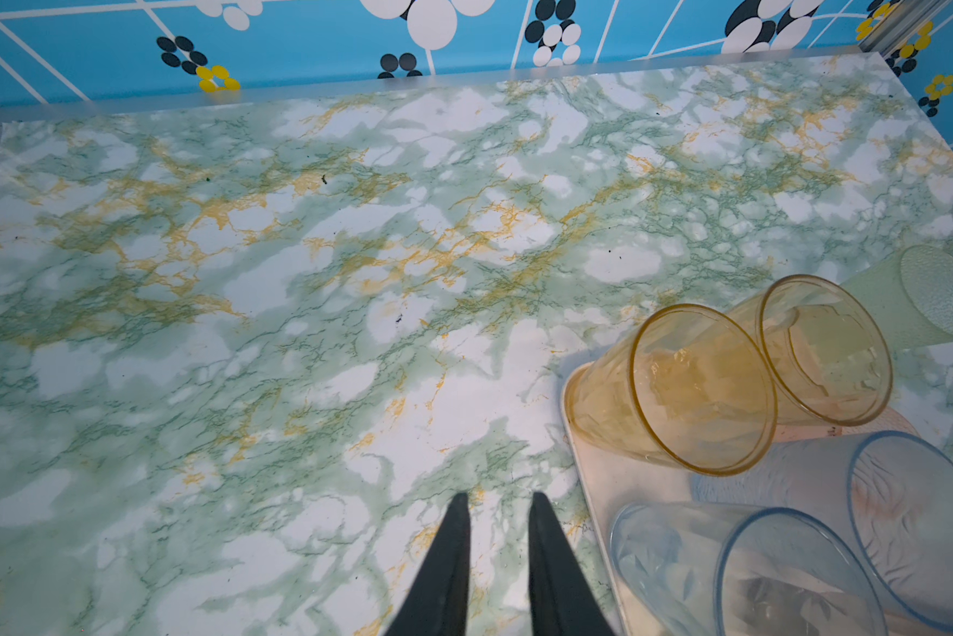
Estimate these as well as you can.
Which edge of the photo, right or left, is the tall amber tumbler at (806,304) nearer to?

Right.

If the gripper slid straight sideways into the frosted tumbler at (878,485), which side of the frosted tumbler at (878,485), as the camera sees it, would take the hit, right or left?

Left.

